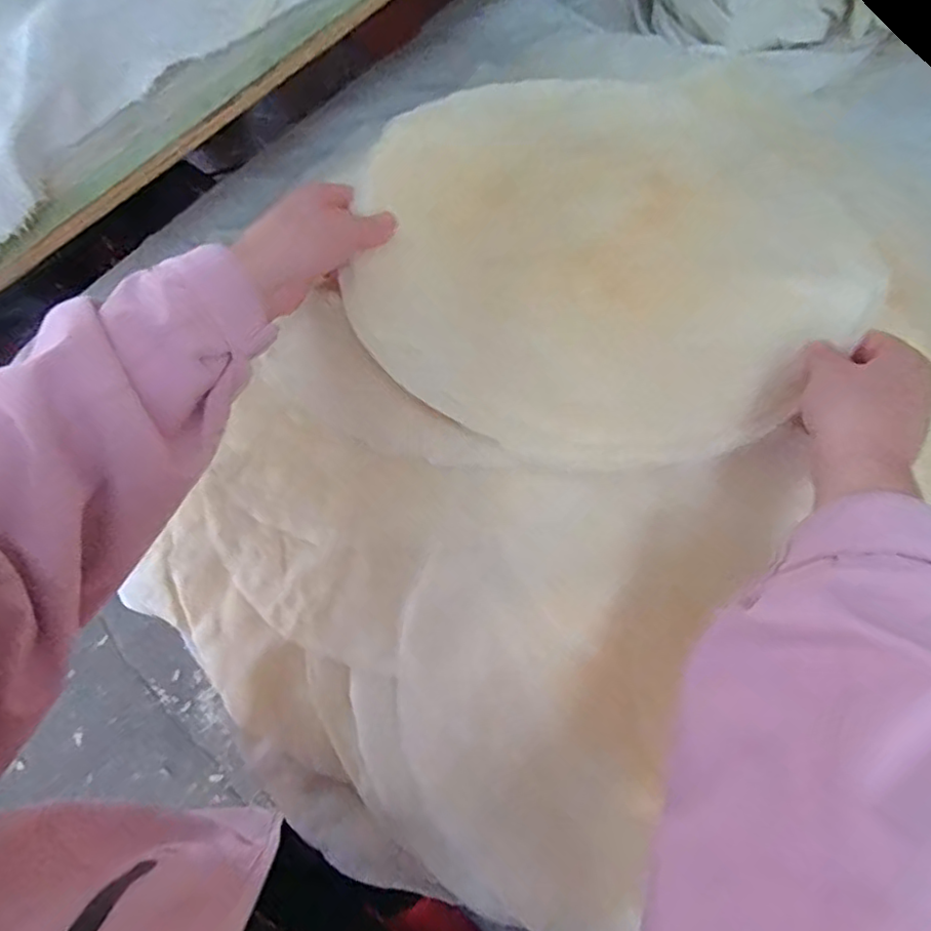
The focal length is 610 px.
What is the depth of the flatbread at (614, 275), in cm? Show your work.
Edge pixels: (340, 275), (888, 275)
Actual size ≈ 40.3 cm
Size in pixels = 888 − 340 = 548 px
Distance from the camera = focal length × actual size / size in pixels = 610 × 40.3 / 548 = 44.9 cm
